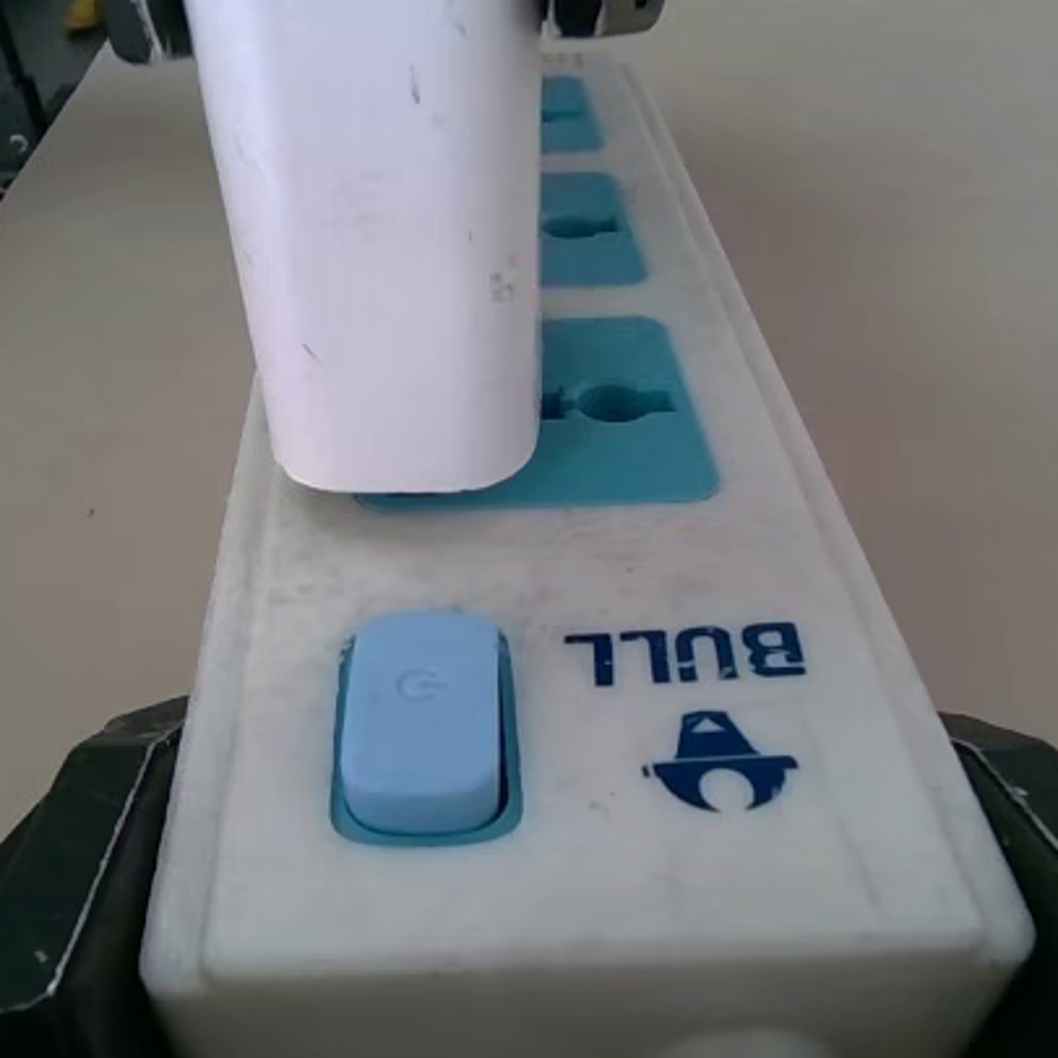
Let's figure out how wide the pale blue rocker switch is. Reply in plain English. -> 0.011m
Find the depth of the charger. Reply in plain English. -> Depth: 0.069m.
